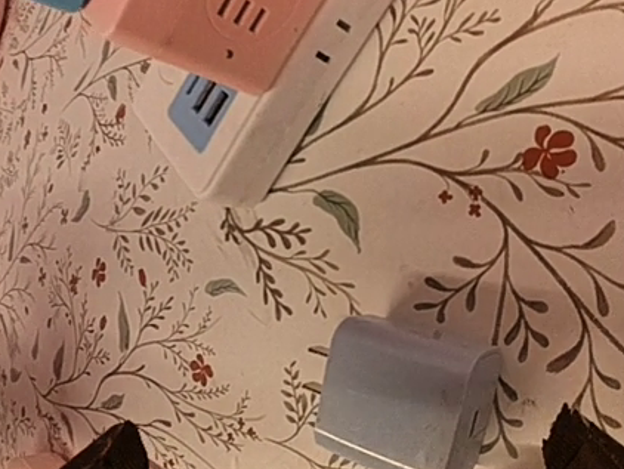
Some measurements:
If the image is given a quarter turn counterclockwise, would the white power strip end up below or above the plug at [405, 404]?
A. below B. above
A
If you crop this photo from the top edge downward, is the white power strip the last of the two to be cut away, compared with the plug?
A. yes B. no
B
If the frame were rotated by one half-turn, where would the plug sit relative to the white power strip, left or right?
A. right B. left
B
